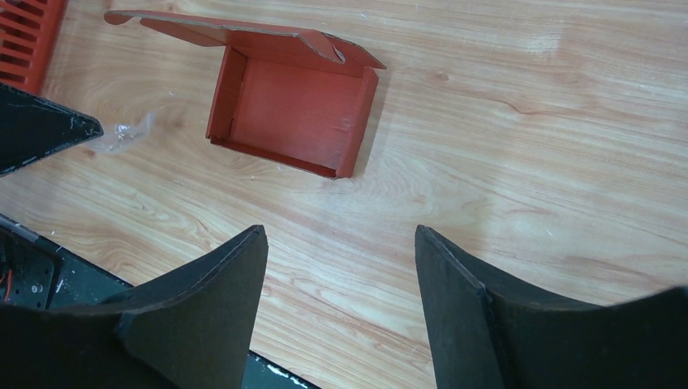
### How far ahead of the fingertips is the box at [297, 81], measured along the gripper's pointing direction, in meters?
0.176

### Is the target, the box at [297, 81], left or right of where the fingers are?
left

